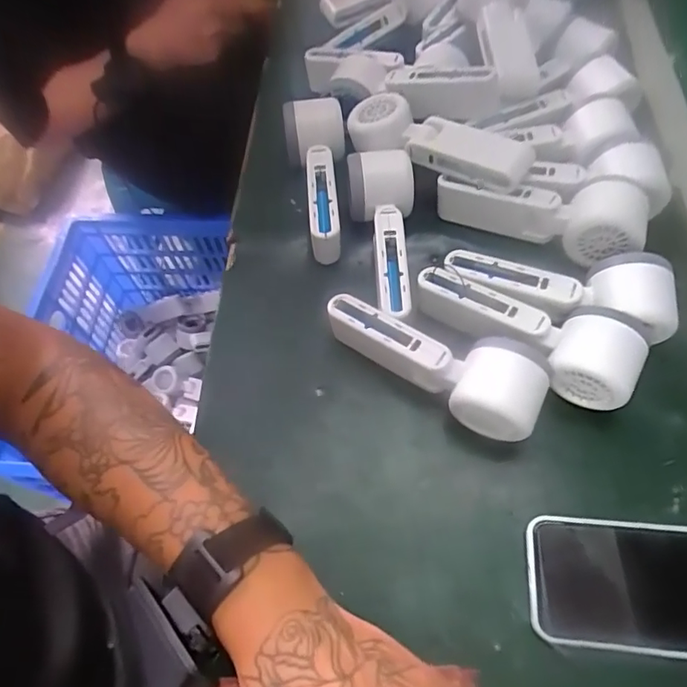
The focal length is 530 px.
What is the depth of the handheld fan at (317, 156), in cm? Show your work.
Edge pixels: (309, 99), (328, 265)
Real size: about 15.0 cm
Apparent size = sqrt((328 - 309)^2 + (265 - 99)^2) = 167 px
Distance from the camera = focal length * real size / apparent size = 530 * 15.0 / 167 = 47.6 cm
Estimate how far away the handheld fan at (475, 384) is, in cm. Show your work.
Edge pixels: (329, 321), (546, 393)
Real size: about 16.6 cm
Apparent size = sqrt((546 - 329)^2 + (393 - 321)^2) = 229 px
Distance from the camera = focal length * real size / apparent size = 530 * 16.6 / 229 = 38.4 cm
